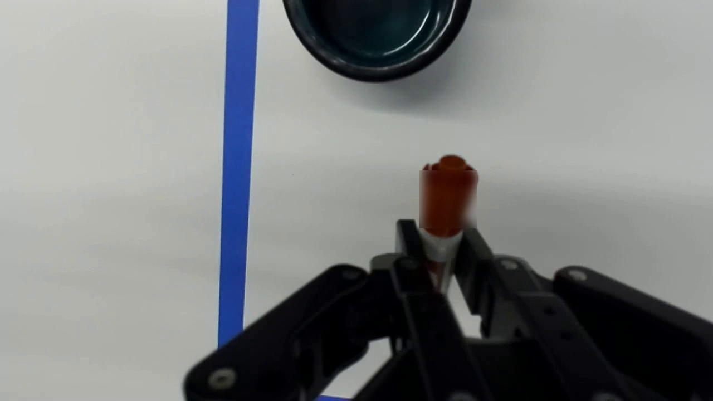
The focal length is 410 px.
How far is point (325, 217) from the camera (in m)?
0.359
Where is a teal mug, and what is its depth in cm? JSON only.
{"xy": [375, 39], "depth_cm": 30.4}
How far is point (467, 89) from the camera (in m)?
0.320
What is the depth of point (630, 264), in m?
0.361
